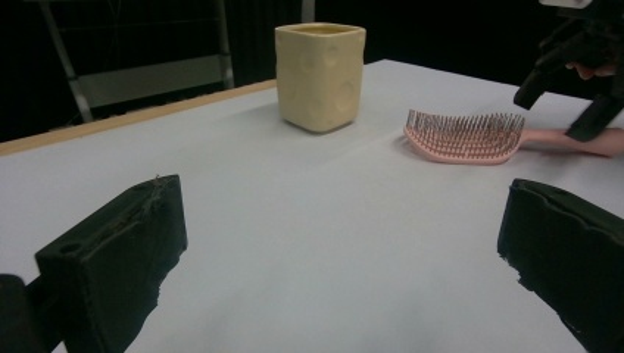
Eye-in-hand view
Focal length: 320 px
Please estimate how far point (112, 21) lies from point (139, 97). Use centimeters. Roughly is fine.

36 centimetres

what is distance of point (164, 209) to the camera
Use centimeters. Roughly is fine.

8 centimetres

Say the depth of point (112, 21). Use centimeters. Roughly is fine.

141 centimetres

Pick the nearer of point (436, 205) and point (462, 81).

point (436, 205)

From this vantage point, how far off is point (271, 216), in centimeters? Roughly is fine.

25 centimetres

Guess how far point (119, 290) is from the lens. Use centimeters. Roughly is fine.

6 centimetres

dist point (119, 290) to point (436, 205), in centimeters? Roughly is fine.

25 centimetres

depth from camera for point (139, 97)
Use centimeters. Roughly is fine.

162 centimetres

